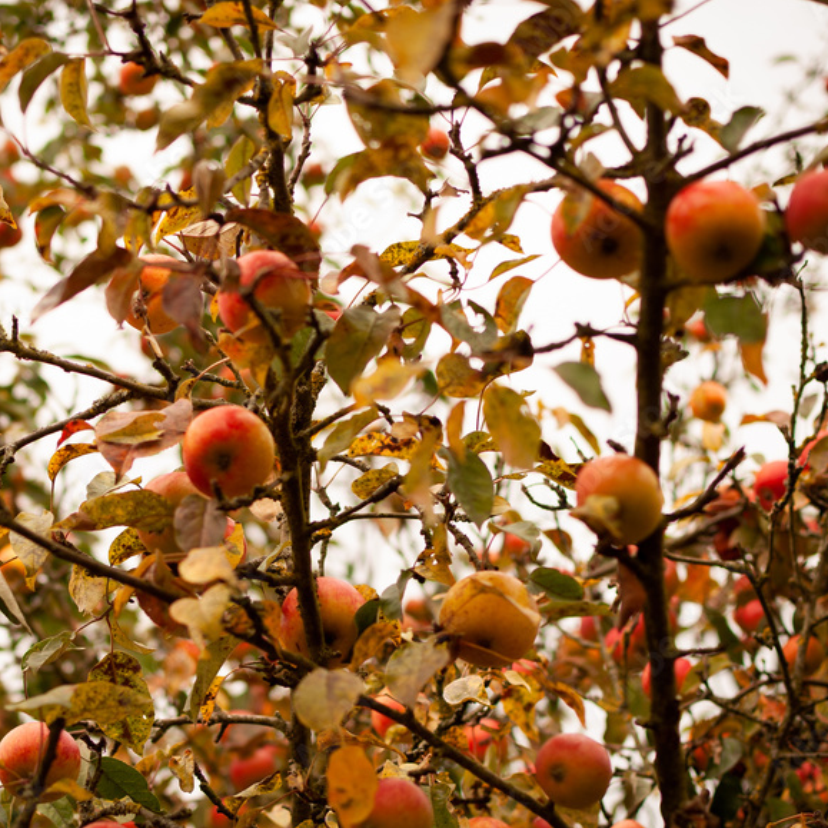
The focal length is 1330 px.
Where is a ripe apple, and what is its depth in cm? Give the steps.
Position in the image: (714, 230)
Opposite edges: (704, 282), (724, 180)
Size in pixels = sqrt((724 - 704)**2 + (282 - 180)**2) = 104 px
Actual size ~ 6.1 cm
Depth = focal length * actual size / size in pixels = 1330 * 6.1 / 104 = 78.0 cm
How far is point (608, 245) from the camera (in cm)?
88.4
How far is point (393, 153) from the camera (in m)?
0.849
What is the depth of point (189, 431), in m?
0.946
